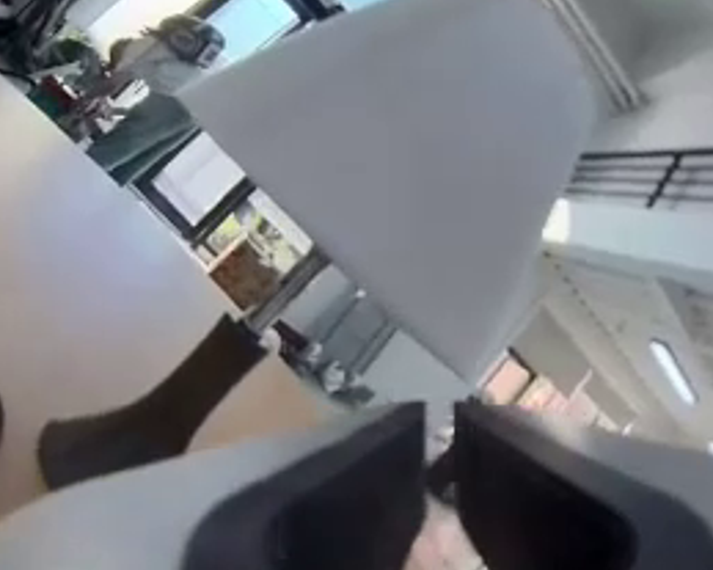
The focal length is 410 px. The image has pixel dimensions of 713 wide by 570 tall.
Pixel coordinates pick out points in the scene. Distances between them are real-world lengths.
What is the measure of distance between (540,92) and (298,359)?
3495mm

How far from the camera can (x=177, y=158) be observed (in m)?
3.455

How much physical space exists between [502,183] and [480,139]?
0.023 meters

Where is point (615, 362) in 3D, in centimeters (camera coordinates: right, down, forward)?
(331.4, 112.8, 483.8)

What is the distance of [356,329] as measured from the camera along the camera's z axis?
3893 millimetres

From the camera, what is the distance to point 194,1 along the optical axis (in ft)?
10.234

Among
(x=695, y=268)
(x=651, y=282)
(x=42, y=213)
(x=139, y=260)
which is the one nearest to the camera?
(x=42, y=213)

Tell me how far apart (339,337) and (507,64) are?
3.741m

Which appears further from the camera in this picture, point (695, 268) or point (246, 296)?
point (246, 296)

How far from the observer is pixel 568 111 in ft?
0.592

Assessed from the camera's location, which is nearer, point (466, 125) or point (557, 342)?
point (466, 125)

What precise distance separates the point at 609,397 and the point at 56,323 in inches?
248.97

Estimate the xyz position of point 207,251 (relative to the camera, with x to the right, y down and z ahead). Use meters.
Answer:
(-1.341, -0.270, 3.718)

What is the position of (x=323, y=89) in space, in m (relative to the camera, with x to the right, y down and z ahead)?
(-0.015, -0.079, 0.157)

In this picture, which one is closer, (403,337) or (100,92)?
(100,92)

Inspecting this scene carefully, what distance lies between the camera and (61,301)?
12.76 inches

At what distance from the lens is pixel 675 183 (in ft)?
8.482

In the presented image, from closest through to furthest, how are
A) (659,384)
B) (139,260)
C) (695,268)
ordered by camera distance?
(139,260)
(695,268)
(659,384)

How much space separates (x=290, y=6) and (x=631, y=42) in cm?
387.4

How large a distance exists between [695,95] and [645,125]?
575 millimetres

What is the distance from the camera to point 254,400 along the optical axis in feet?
1.640

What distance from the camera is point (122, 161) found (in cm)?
208.8

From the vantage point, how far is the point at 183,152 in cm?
345.4
